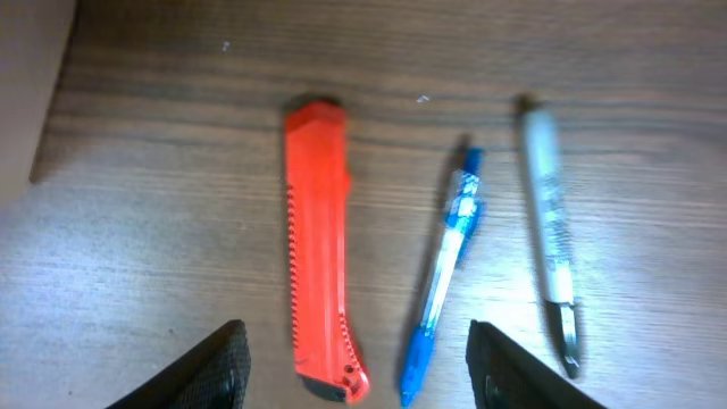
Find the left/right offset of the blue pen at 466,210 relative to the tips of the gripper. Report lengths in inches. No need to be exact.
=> right by 2
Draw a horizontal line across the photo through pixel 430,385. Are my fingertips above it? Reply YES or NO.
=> YES
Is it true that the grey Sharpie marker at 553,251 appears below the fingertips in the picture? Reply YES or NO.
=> NO
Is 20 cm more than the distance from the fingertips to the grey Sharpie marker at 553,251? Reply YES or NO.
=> YES
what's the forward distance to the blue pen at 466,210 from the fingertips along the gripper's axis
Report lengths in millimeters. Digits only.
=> 69
